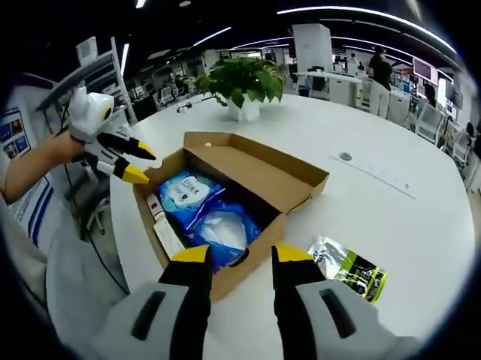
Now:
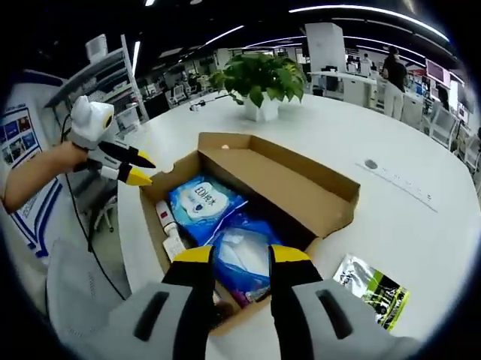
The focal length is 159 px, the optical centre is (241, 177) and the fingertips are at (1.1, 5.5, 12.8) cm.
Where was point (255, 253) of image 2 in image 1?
[231, 231]
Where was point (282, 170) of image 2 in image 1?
[258, 163]
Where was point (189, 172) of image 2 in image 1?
[175, 167]
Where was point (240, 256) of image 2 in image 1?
[218, 234]
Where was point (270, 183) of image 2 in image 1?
[245, 173]
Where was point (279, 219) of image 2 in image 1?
[251, 202]
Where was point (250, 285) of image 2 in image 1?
[227, 257]
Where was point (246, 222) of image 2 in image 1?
[224, 206]
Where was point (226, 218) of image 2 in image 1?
[207, 202]
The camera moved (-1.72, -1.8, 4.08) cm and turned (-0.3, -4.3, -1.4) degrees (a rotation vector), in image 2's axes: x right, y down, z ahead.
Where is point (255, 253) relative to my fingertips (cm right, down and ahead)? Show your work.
Match in image 1: (231, 231)
Lens distortion: too large to triangulate
Estimated depth ≈ 18.4 cm
Right of the camera ≈ 1.8 cm
Down from the camera ≈ 9.7 cm
From the fingertips = (right, down, depth) - fingertips = (1.8, 9.7, 18.4) - (1.1, 5.5, 12.8) = (0.7, 4.2, 5.6) cm
If I closed now, would that point be between the fingertips? no
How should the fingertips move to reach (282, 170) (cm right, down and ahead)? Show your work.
Match in image 1: (258, 163)
Lens distortion: too large to triangulate
Estimated depth ≈ 31.4 cm
Right of the camera ≈ 8.4 cm
Down from the camera ≈ -1.4 cm
From the fingertips = (right, down, depth) - fingertips = (8.4, -1.4, 31.4) - (1.1, 5.5, 12.8) = (7.3, -6.9, 18.6) cm
If I closed now, would that point be between the fingertips? no
